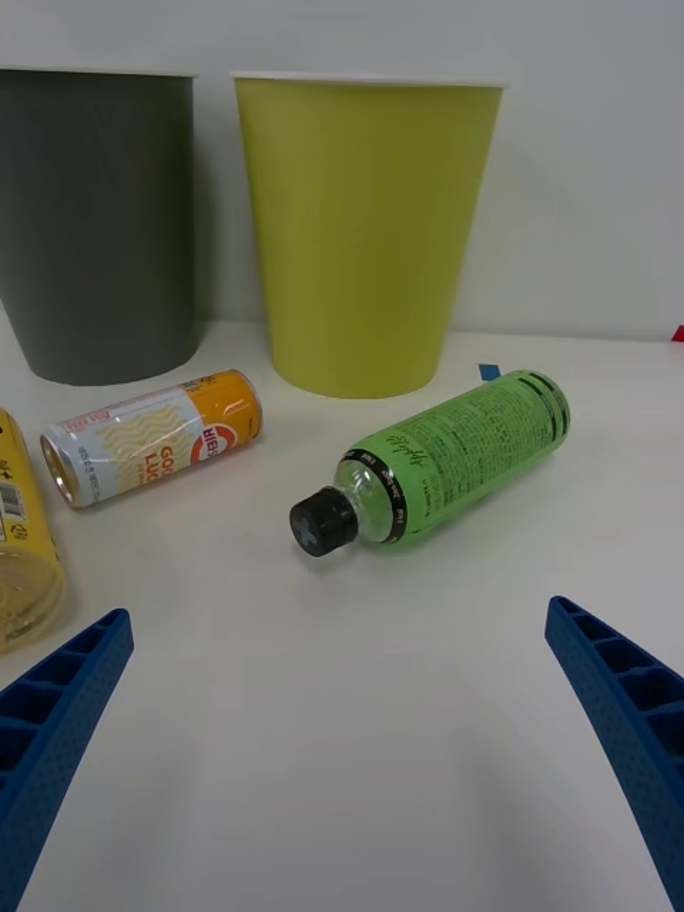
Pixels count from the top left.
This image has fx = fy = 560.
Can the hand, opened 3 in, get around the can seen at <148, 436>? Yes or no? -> Yes
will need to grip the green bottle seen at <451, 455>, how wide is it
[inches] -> 2.5 in
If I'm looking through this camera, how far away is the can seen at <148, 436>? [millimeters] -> Estimated at 343 mm.
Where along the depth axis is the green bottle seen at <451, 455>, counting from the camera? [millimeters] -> It's 307 mm away.
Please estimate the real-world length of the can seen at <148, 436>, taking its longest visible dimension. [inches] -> It's about 5.4 in long.
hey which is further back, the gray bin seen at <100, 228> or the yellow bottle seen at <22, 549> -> the gray bin
